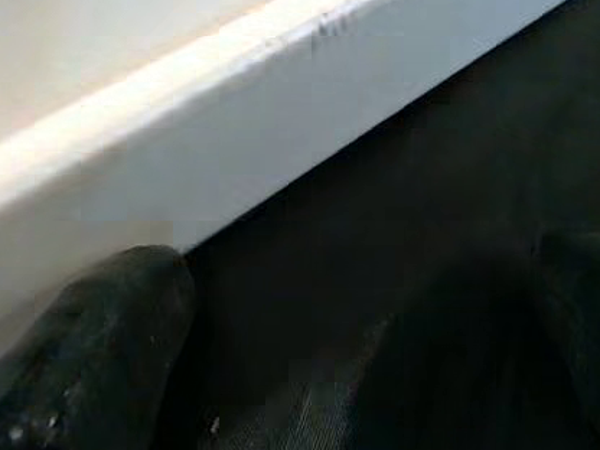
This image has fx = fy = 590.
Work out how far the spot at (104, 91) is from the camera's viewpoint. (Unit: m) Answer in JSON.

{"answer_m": 0.148}

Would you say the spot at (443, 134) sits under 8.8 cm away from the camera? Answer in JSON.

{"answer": false}

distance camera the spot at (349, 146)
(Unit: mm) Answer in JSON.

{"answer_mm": 124}

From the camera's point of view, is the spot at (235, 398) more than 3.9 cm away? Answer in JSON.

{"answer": true}

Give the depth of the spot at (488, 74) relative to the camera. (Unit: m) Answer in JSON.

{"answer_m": 0.144}

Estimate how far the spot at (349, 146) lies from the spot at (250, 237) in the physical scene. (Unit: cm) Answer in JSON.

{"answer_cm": 2.9}

